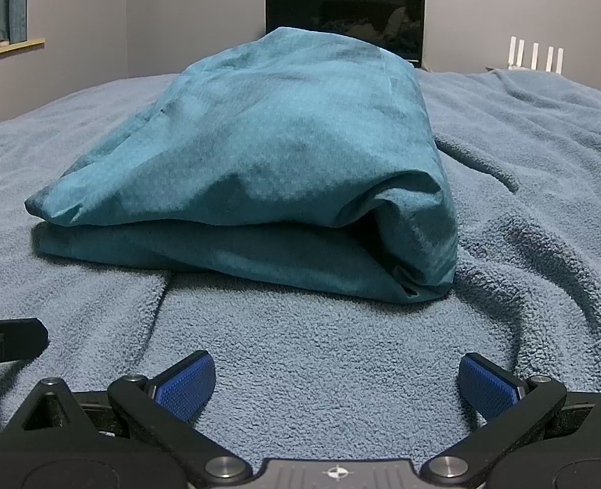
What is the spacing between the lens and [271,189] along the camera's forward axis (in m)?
0.192

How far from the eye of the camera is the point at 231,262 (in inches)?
8.24

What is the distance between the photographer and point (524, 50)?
1516 mm

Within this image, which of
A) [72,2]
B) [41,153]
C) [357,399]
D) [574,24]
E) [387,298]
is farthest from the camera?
[72,2]

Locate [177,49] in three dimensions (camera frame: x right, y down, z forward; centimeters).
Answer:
(-82.3, -127.4, 216.1)

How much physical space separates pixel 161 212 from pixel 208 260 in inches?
1.54

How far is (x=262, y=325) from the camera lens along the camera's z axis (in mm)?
193

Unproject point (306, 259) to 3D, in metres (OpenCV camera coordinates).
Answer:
(0.003, 0.008, 0.205)

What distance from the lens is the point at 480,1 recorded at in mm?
1488

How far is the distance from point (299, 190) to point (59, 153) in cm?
51.6

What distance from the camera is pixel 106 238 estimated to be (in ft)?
0.736

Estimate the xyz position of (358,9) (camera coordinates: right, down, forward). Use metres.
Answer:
(0.259, -1.146, 1.575)

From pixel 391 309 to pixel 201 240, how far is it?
113 millimetres

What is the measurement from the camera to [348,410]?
0.150 m

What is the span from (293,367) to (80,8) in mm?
2704

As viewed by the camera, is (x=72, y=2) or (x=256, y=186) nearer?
(x=256, y=186)

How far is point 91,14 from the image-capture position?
1906 mm

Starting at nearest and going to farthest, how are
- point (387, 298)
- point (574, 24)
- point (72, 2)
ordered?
point (387, 298), point (574, 24), point (72, 2)

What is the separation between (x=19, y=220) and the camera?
28.8 cm

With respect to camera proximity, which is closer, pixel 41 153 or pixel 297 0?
pixel 41 153

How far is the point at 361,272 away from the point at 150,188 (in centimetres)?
13.1

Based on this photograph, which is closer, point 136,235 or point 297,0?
point 136,235

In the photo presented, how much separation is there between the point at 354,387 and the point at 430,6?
2.041 meters
